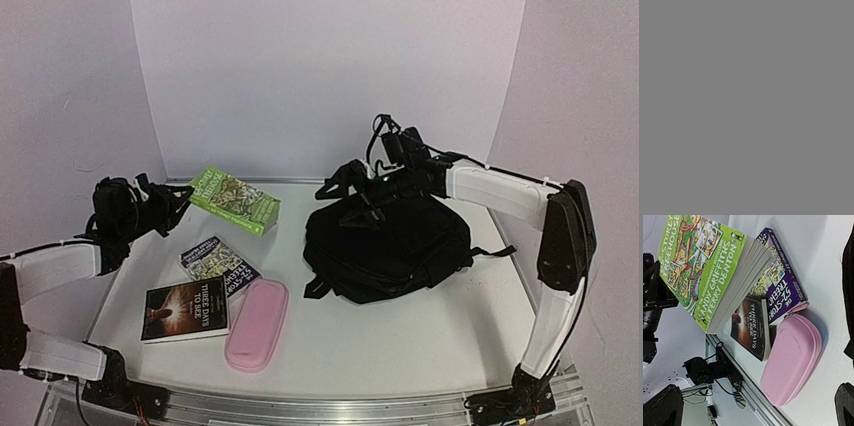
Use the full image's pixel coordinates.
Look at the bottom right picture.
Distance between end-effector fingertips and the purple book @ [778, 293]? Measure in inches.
11.5 inches
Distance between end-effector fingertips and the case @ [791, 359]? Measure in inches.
9.2 inches
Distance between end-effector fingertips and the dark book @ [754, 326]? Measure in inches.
13.8 inches
